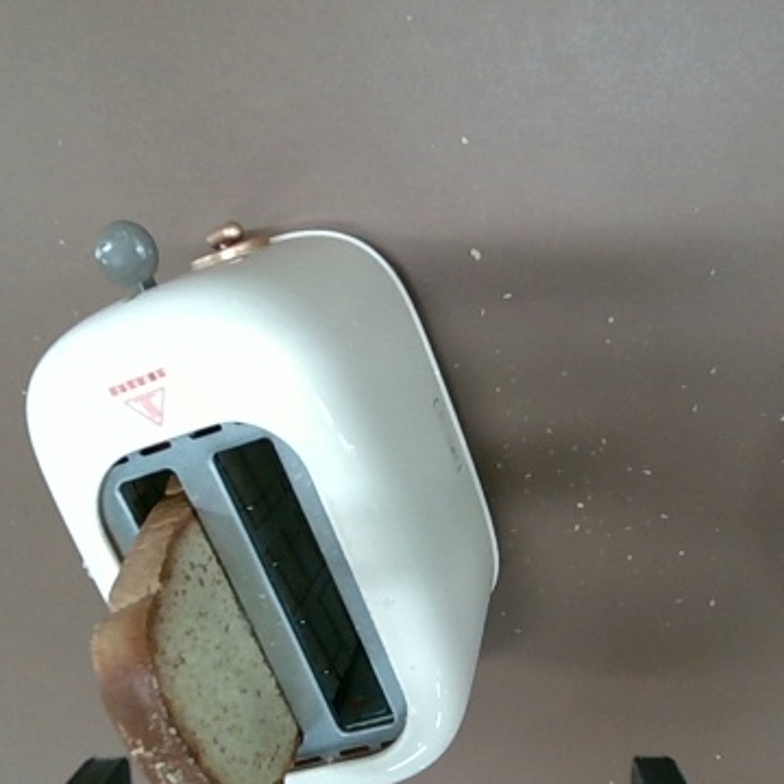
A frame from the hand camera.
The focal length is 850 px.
Q1. If the image were rotated by four quarter turns, would the toaster sit on the left or right?
A. right B. left
A1. B.

Q2. From the camera's view, if the gripper moved a little rightward, would the space between it and the toaster get smaller or larger?
A. larger B. smaller
A2. A.

